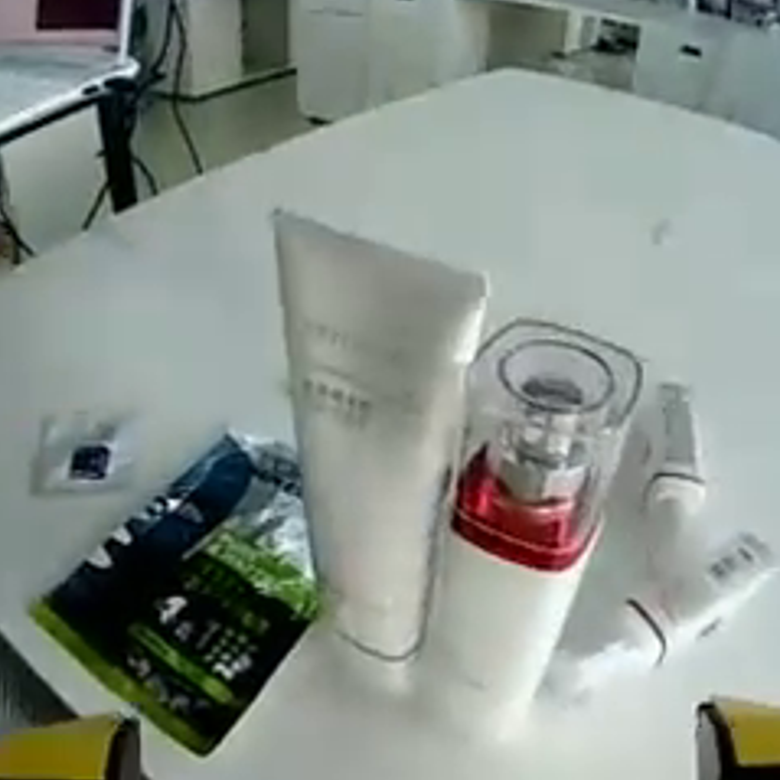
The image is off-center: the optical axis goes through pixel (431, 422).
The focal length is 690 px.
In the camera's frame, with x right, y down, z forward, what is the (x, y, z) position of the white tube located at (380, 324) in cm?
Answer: (-1.0, -2.0, 16.1)
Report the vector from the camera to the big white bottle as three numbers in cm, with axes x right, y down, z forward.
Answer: (2.9, -0.5, 15.4)
